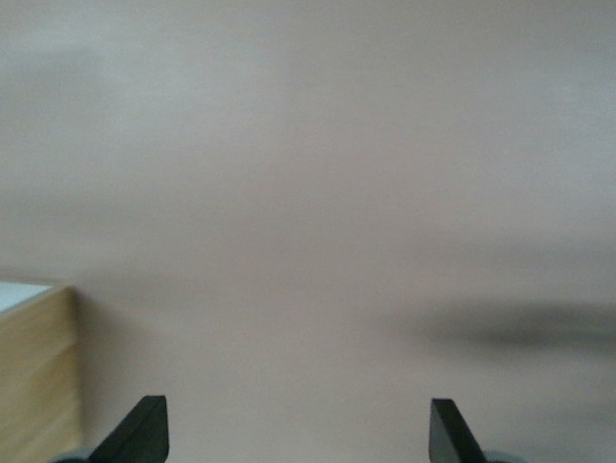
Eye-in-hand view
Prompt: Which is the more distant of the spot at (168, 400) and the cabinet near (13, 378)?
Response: spot at (168, 400)

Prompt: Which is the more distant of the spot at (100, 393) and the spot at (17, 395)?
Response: spot at (100, 393)

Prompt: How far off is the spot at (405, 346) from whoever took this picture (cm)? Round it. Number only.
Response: 52

